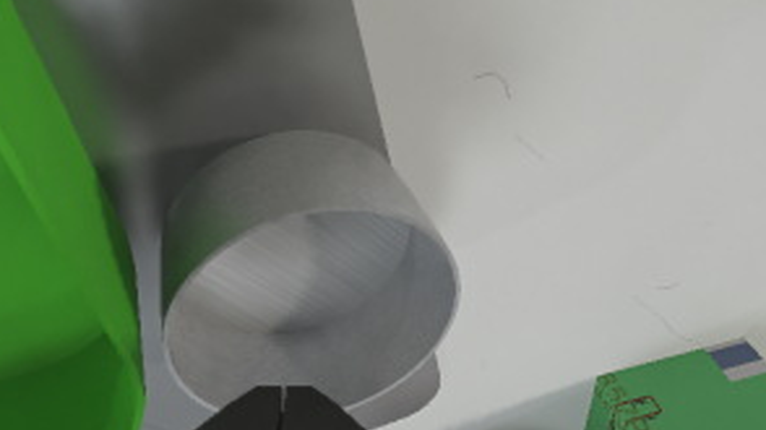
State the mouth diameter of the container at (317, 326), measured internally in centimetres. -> 6.7
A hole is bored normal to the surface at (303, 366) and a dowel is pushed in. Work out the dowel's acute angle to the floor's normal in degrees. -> 86
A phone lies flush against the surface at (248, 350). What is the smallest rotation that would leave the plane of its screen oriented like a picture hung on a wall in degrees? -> 5
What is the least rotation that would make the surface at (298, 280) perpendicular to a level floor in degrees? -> 90
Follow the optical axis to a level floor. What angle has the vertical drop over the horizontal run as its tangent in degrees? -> 47
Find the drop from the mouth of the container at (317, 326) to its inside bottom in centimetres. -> 2.7
